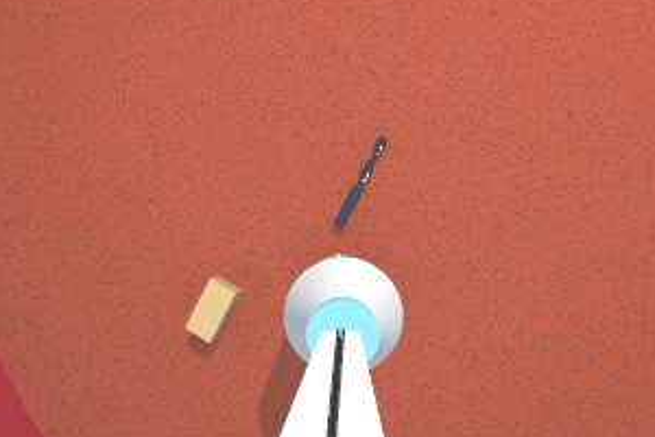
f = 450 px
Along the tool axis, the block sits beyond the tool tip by 15.5cm.
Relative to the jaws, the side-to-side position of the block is 10.9cm left.
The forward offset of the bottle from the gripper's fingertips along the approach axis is 5.1cm.
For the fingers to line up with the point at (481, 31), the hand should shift 9.9cm right.
